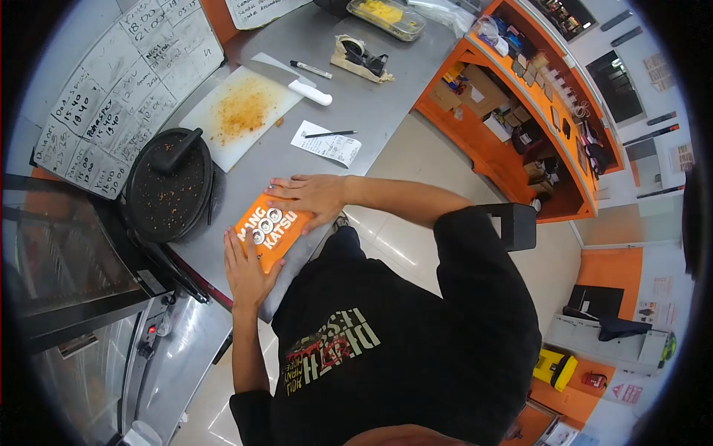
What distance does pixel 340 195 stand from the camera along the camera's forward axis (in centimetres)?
42.2

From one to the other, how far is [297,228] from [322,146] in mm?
224

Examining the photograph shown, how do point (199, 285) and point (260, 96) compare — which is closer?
point (199, 285)

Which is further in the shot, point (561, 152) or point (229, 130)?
point (561, 152)

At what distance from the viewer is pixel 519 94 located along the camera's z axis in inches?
32.57

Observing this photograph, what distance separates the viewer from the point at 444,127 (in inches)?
58.75

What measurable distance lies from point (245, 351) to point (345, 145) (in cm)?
52.5

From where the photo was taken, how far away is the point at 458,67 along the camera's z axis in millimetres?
1208

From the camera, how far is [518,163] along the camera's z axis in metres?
1.60

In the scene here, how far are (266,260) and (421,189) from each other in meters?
0.34

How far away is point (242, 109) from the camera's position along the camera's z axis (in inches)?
20.22

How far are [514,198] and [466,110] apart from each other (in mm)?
807

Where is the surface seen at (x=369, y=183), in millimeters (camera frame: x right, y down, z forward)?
(29, -71, 411)

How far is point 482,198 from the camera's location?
4.911ft

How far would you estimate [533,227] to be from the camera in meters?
1.14

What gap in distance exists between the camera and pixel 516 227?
1111 millimetres

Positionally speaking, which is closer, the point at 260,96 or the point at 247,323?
the point at 247,323

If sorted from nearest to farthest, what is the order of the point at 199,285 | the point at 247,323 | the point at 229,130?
the point at 247,323, the point at 199,285, the point at 229,130

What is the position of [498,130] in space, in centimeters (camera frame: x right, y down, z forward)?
(120.6, -76.4, 151.3)

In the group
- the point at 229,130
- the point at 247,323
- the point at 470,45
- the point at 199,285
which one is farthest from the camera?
the point at 470,45

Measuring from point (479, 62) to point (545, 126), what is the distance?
1.663 ft

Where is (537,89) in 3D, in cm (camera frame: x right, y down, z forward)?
(106.6, -77.6, 82.8)

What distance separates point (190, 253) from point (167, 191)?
0.553 ft
